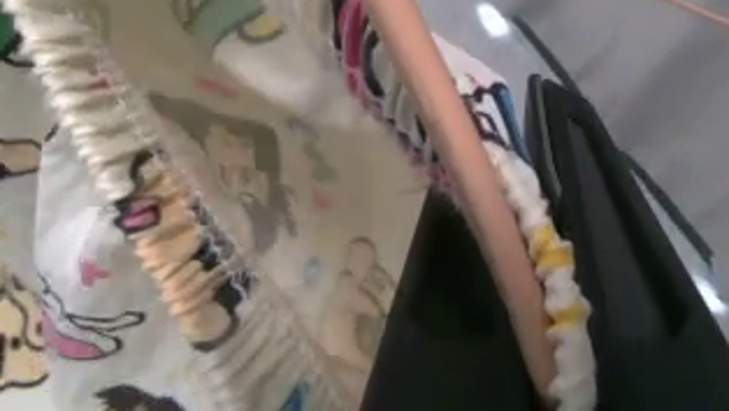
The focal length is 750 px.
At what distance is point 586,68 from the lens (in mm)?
1627

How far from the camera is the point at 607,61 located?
5.192 ft

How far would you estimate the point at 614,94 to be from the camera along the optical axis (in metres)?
1.589

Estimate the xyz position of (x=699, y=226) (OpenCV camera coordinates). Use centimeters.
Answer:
(71.0, 4.7, 153.8)

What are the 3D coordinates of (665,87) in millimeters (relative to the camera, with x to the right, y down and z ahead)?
(615, -240, 1469)

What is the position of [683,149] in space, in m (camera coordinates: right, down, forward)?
(0.667, -0.114, 1.510)

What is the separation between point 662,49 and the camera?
145.4 centimetres

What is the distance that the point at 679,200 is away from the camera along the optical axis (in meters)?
1.558

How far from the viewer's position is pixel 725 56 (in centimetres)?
136.5

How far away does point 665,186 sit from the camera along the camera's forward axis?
1.562 metres

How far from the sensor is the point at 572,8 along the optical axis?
5.246 feet

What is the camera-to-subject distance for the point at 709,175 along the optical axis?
1490mm
